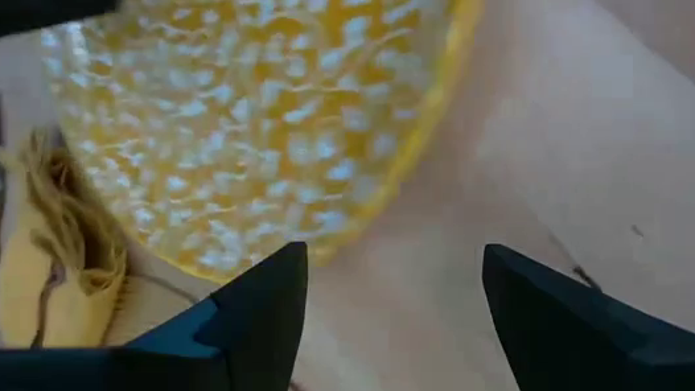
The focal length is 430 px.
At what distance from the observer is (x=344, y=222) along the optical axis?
0.449 ft

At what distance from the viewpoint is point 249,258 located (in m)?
0.161

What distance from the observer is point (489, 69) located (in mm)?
106

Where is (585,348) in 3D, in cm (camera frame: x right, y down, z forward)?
(3.7, 2.4, 6.6)

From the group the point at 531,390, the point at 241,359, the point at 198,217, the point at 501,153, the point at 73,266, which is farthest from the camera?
the point at 73,266

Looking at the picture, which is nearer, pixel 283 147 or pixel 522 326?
pixel 522 326

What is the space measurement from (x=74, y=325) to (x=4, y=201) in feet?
0.544

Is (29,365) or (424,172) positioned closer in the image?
(29,365)

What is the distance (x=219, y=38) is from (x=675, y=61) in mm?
133

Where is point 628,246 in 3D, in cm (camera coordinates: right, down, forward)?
(6.4, 1.2, 9.5)

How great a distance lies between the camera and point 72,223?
0.249m

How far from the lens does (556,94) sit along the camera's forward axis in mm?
98

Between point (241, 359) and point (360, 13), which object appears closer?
point (241, 359)

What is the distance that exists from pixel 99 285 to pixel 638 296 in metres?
0.260

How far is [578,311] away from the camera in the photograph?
6.9cm

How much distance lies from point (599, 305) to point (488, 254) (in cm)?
3.3

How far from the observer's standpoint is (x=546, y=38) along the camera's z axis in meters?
0.097

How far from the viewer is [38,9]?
145 millimetres

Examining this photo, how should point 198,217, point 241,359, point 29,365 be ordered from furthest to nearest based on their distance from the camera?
point 198,217 > point 241,359 > point 29,365

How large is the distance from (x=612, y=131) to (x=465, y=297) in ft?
0.190

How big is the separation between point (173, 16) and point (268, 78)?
0.178 feet

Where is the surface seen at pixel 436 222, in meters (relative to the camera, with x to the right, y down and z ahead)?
(0.026, 0.008, 0.123)

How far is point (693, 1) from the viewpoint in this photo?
0.080 metres
